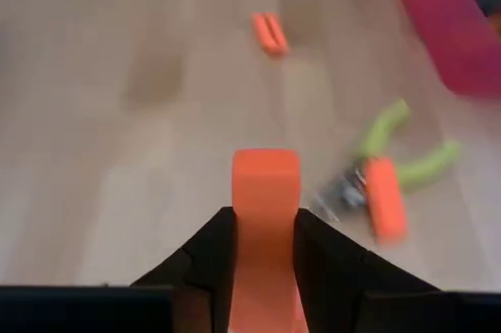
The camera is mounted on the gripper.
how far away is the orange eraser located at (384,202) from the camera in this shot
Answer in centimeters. About 23.4cm.
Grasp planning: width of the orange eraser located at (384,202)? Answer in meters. About 0.024m.
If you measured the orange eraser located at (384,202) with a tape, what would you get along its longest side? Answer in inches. About 2.4in.
